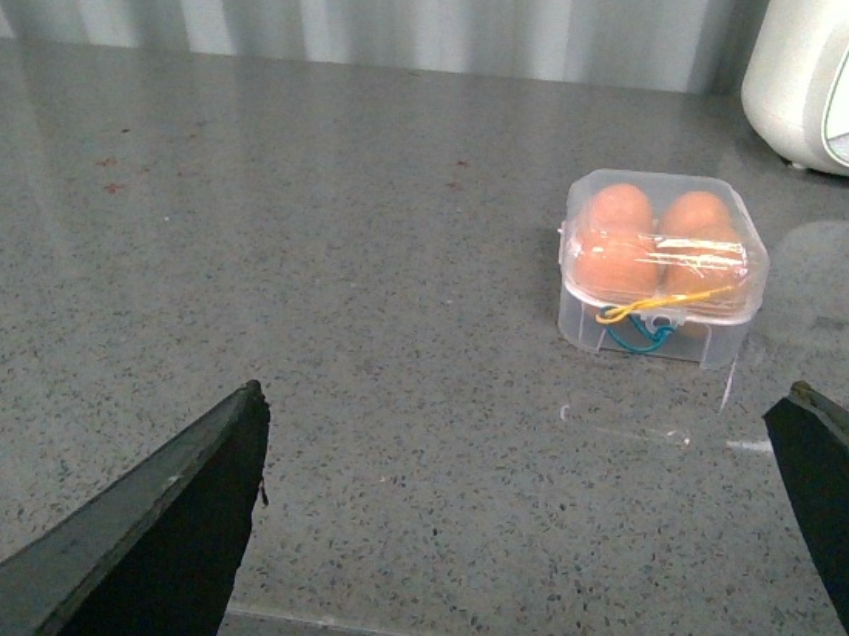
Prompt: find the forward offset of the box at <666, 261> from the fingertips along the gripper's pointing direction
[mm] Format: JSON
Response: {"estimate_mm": 181}

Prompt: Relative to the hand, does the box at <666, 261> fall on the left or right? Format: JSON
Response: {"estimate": "right"}

